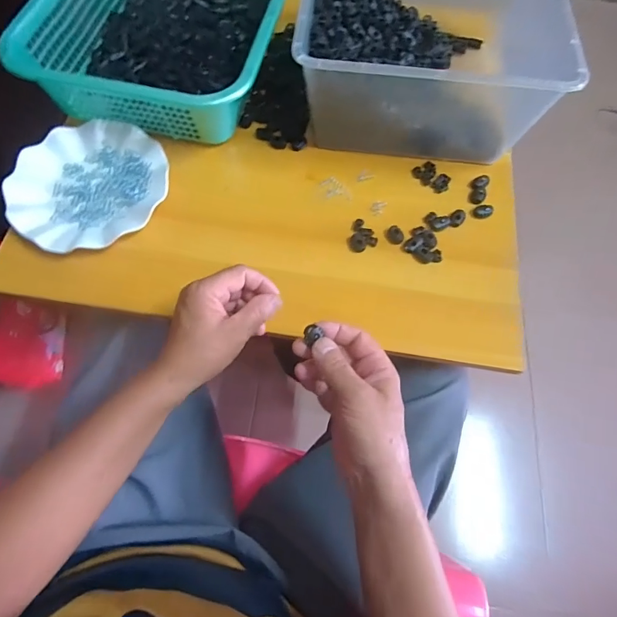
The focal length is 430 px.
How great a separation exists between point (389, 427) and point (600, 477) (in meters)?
1.310

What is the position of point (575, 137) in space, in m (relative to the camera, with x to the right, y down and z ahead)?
(0.832, -0.534, 1.331)

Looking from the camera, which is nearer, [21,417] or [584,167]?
[21,417]

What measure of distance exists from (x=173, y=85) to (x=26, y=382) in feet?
2.059

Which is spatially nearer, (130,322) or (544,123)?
(130,322)

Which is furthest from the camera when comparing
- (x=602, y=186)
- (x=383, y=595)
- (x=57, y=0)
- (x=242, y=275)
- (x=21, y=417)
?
(x=602, y=186)

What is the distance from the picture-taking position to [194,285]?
370mm

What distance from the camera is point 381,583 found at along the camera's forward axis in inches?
12.86

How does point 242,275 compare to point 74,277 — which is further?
point 74,277

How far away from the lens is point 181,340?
0.359m

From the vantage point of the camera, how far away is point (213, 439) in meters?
0.544

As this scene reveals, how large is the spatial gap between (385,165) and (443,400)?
0.300 metres

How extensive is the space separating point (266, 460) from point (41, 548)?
12.25 inches

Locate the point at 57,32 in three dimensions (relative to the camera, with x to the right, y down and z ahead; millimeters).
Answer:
(-327, -360, 533)

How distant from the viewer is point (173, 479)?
478 mm

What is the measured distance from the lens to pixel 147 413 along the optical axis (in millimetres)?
356

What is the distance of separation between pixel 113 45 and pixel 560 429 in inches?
61.21

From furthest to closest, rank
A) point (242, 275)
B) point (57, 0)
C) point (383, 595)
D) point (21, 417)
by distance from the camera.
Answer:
point (21, 417) > point (57, 0) > point (242, 275) > point (383, 595)

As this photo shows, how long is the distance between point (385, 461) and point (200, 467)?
10.79 inches

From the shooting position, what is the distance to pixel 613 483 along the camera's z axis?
1.262 metres

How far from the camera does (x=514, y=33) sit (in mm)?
557

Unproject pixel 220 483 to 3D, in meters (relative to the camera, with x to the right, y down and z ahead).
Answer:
(-0.109, 0.213, 0.529)

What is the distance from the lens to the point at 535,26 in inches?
20.00
